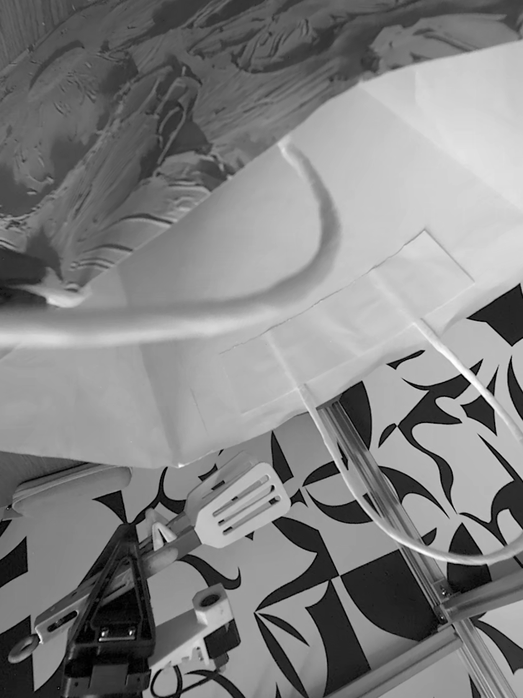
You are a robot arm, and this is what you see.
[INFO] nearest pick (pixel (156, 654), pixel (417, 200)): pixel (417, 200)
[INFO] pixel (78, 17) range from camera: 24 centimeters
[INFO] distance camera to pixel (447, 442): 76 centimeters
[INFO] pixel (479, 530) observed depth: 76 centimeters
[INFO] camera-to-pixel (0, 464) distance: 68 centimeters
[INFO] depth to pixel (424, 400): 78 centimeters
